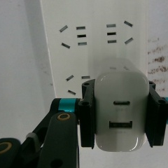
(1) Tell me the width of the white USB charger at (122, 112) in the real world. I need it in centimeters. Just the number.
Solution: 2.9
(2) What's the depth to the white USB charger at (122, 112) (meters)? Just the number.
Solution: 0.088
